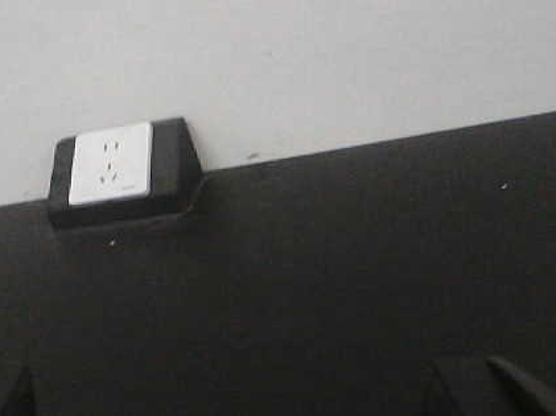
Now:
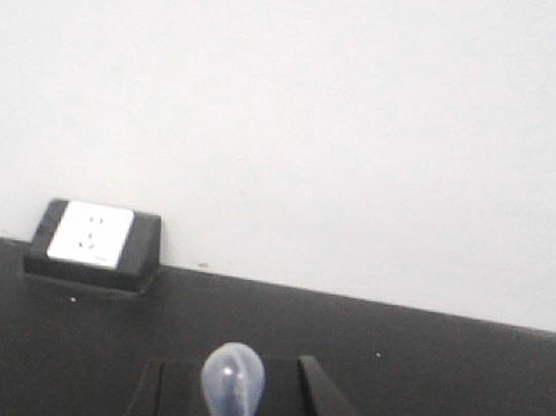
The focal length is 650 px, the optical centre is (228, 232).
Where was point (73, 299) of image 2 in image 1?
[113, 242]
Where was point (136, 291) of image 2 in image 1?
[182, 210]
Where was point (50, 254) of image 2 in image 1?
[73, 201]
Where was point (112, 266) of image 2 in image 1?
[144, 191]
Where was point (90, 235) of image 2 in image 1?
[109, 166]
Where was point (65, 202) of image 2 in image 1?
[72, 139]
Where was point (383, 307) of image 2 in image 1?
[489, 129]
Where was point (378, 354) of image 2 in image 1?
[501, 188]
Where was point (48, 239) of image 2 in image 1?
[65, 186]
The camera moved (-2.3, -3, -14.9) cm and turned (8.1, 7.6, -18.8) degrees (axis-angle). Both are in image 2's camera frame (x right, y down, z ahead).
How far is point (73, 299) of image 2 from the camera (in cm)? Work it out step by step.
Match in image 1: (113, 242)
Lens distortion: small
Without the rotation = (113, 242) rotated by (-8.1, -7.6, 18.8) degrees = (9, 281)
Parallax in x = 9 − 73 = -64 px
Pixels from centre = 9 − 228 = -219 px
Depth = (focal length × move right − pixels from centre × move ahead) / parallax = (650 × (-2.3) − (-219) × (-14.9)) / (-64) = (-1495 − 3263.1) / (-64) = -4758.1 / (-64) = 74.3 cm
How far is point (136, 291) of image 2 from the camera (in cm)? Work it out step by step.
Match in image 1: (182, 210)
Lens distortion: small
Without the rotation = (182, 210) rotated by (-8.1, -7.6, 18.8) degrees = (90, 273)
Parallax in x = 90 − 136 = -46 px
Pixels from centre = 90 − 228 = -138 px
Depth = (focal length × move right − pixels from centre × move ahead) / parallax = (650 × (-2.3) − (-138) × (-14.9)) / (-46) = (-1495 − 2056.2) / (-46) = -3551.2 / (-46) = 77.2 cm
